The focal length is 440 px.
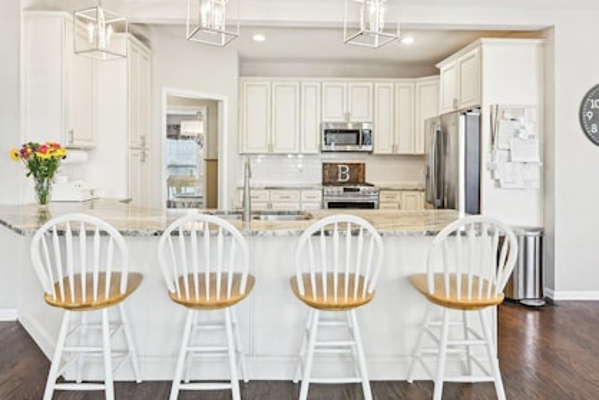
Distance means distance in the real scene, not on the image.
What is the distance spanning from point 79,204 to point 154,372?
4.79 ft

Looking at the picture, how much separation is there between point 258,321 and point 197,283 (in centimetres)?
62

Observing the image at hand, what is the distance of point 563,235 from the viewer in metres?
3.98

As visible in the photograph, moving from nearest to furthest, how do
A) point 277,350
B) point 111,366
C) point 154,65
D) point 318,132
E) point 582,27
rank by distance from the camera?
point 111,366, point 277,350, point 582,27, point 154,65, point 318,132

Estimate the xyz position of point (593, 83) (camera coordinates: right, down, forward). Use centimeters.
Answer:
(258, -103, 386)

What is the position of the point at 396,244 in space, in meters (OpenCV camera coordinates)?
(0.54, 0.24, 2.55)

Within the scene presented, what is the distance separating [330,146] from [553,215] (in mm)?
2787

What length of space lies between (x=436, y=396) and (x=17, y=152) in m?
3.03

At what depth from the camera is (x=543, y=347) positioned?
120 inches

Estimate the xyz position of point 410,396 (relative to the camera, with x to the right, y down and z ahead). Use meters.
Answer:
(0.58, 1.01, 2.43)

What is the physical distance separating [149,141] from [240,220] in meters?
2.42

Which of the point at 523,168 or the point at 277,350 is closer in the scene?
the point at 277,350

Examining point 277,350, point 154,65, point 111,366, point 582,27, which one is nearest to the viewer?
point 111,366

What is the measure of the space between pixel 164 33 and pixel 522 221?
160 inches

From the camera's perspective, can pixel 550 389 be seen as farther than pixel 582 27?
No

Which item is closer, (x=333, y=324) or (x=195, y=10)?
(x=333, y=324)

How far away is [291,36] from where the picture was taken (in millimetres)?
4688

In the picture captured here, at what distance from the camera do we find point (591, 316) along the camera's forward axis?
3.64m

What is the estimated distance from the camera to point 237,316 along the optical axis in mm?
2529

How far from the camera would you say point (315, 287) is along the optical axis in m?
2.19

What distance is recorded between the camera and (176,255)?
248cm

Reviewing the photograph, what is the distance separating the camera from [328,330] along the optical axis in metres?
2.58

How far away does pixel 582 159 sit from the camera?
3.93m
